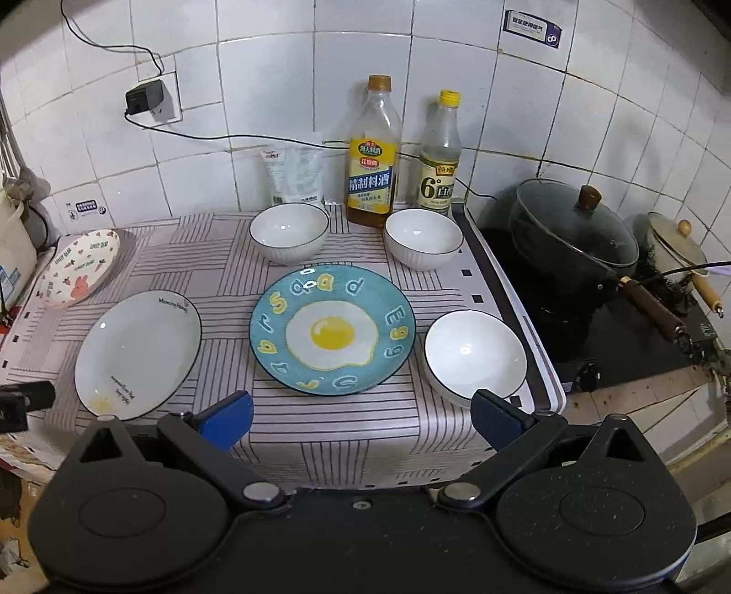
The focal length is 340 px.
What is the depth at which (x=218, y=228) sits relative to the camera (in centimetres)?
58.0

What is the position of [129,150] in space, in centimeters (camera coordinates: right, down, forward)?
(-43.0, -31.2, 47.2)

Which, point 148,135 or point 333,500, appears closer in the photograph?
point 333,500

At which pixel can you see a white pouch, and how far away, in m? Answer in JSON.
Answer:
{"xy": [295, 176], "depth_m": 0.533}

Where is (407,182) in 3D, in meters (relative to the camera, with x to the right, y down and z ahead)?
(0.087, -0.259, 0.613)

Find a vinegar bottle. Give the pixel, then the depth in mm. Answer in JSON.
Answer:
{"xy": [440, 156], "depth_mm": 492}

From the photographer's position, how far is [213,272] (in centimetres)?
50.2

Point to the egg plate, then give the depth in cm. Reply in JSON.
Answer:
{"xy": [332, 330], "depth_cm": 42.7}

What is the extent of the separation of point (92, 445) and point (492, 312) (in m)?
0.483

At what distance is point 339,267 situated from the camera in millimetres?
471

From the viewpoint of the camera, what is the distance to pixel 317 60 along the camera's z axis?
42.1cm

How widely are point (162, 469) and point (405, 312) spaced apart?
0.380 m

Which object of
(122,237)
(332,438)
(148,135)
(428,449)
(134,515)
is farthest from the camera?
(122,237)

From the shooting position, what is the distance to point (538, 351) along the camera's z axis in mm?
428

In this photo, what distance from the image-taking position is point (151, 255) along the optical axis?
0.528 meters

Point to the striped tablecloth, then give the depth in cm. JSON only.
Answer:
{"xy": [229, 274], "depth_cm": 50.1}

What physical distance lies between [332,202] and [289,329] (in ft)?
1.029

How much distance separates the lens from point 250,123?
1.611 feet

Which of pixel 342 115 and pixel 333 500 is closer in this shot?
pixel 333 500

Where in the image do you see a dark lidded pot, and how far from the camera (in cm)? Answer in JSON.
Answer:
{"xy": [571, 238], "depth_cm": 45.6}

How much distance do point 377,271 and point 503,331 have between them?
8.57 inches

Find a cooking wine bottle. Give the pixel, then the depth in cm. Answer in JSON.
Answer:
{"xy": [373, 156], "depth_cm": 49.0}

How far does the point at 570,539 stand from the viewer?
0.039m
